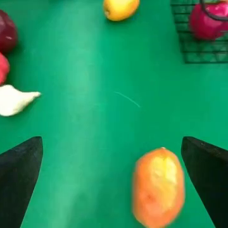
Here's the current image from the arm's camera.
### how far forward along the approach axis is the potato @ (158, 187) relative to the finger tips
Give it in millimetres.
85

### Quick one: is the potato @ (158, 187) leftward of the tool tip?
No.

